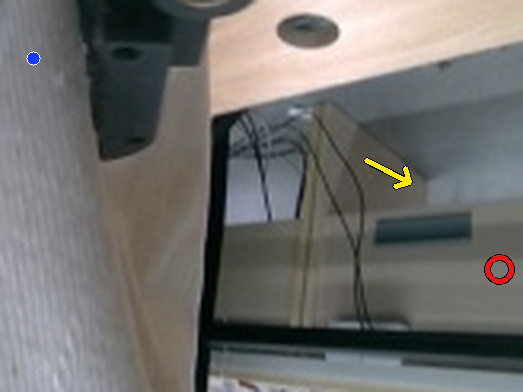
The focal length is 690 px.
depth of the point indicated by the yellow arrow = 7.2 ft.
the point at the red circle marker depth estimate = 5.0 ft.
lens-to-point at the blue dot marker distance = 0.3 ft.
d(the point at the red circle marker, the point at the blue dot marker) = 5.0 ft.
